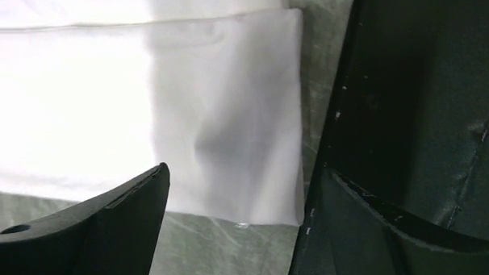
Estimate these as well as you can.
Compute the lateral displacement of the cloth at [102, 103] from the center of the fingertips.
Just about 0.087 metres left.
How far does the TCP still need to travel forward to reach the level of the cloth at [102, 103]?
0.052 metres.
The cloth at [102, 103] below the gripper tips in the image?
No.
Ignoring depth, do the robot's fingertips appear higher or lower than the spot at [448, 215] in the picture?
In the picture, the robot's fingertips appear higher than the spot at [448, 215].
